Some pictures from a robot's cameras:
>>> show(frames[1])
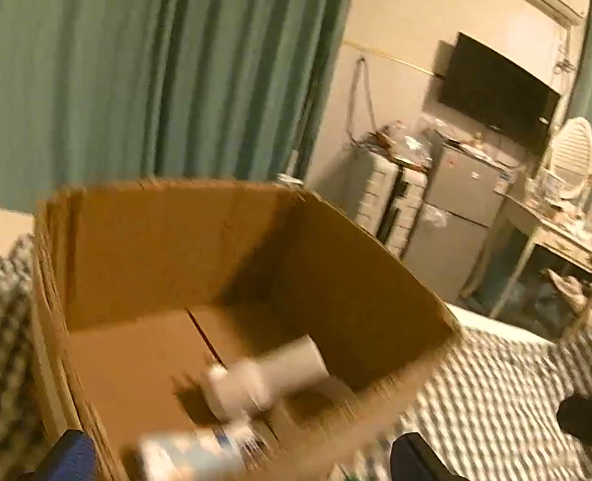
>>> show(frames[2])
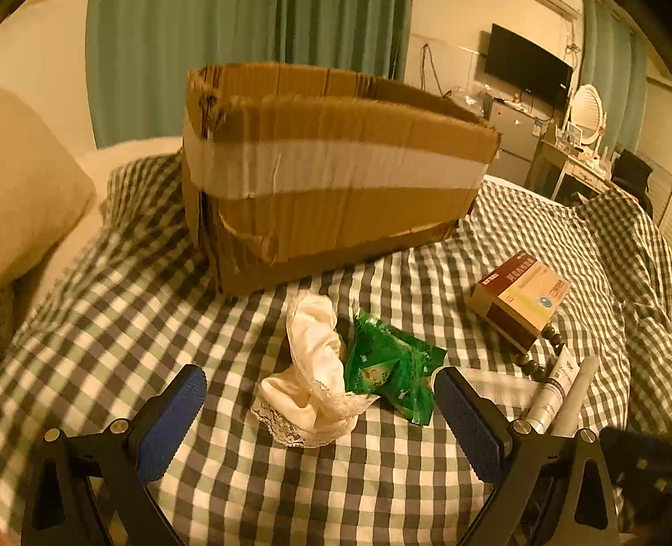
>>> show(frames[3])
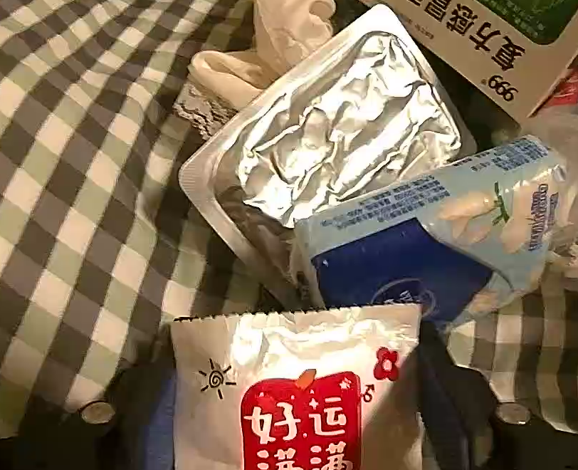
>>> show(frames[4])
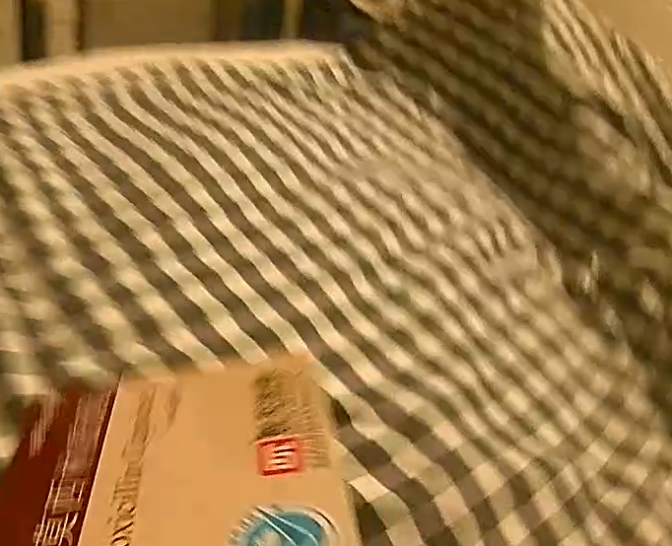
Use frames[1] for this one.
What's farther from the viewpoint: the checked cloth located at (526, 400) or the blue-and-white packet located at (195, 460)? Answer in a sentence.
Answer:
Of the checked cloth located at (526, 400) and the blue-and-white packet located at (195, 460), the one with the larger depth is the checked cloth.
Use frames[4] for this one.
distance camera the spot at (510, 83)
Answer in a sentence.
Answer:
The scene depth at the spot at (510, 83) is 15.5 inches.
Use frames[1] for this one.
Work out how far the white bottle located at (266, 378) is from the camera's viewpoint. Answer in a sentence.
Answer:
The white bottle located at (266, 378) lies at roughly 11.8 inches from the camera.
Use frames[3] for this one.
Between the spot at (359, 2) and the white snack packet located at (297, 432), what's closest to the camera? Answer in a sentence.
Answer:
Looking at the spot at (359, 2) and the white snack packet located at (297, 432), what sits nearer the lens is the white snack packet located at (297, 432).
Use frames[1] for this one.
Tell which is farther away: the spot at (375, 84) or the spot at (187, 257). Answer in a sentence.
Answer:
Between the spot at (375, 84) and the spot at (187, 257), the greater distance from the camera belongs to the spot at (375, 84).
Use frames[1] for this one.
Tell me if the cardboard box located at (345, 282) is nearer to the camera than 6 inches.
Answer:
No
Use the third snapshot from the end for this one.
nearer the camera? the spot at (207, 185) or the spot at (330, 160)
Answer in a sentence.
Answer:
The spot at (207, 185) and the spot at (330, 160) differ in depth, and the closer of them is the spot at (207, 185).
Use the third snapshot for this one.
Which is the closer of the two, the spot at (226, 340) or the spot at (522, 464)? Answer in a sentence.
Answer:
Of the spot at (226, 340) and the spot at (522, 464), nearest the camera position is the spot at (522, 464).
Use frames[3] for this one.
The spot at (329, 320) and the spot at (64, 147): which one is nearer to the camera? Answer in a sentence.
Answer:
Between the spot at (329, 320) and the spot at (64, 147), the lens is nearest to the spot at (329, 320).
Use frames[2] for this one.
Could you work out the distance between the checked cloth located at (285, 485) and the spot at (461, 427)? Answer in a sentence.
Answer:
Between the checked cloth located at (285, 485) and the spot at (461, 427), the distance is 4.0 inches.
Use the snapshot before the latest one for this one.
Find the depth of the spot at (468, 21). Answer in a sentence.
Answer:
The camera sees the spot at (468, 21) at a depth of 5.4 inches.
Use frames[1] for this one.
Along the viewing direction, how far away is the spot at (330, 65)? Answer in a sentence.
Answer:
From the look of it, the spot at (330, 65) is 73.1 inches from the camera.
